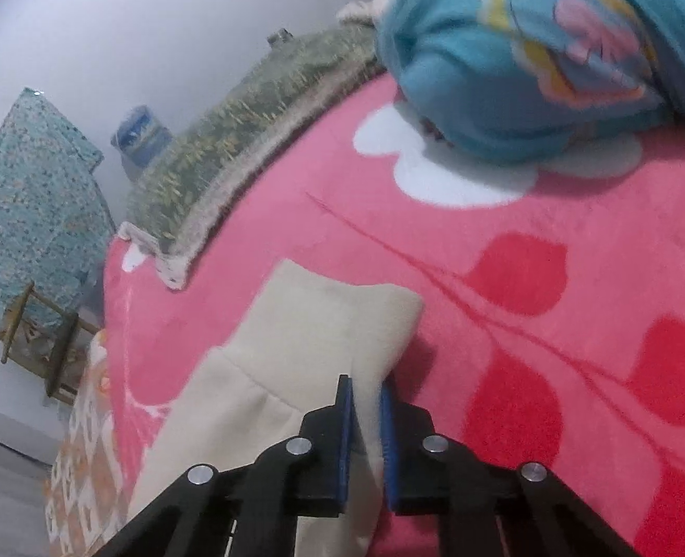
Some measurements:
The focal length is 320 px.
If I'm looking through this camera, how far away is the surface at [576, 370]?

approximately 0.092 m

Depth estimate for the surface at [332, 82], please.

approximately 0.369 m

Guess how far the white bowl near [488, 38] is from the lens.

no white bowl in this image

